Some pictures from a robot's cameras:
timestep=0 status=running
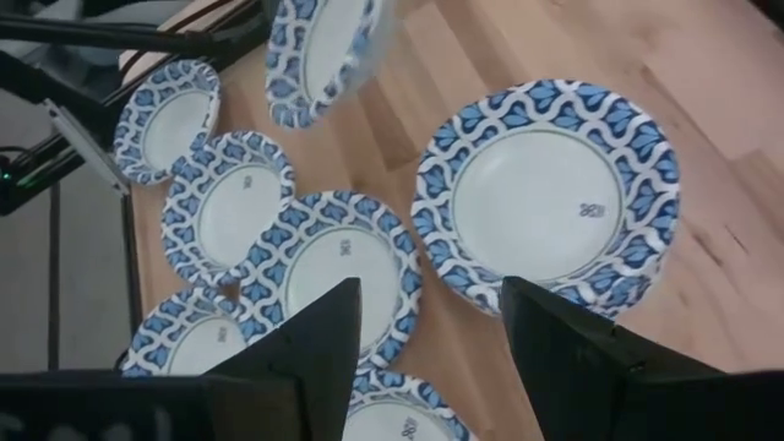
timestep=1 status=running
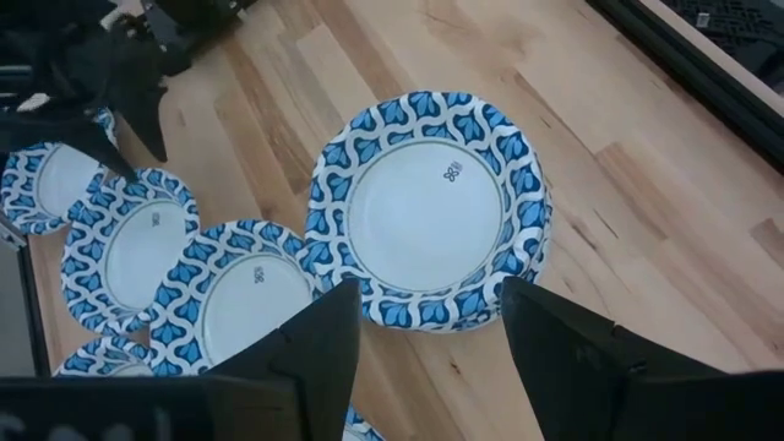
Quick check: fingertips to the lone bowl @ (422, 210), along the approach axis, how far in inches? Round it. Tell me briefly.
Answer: 9 in from the fingertips.
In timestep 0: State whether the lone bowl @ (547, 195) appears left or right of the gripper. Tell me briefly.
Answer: For the lone bowl @ (547, 195), it's right.
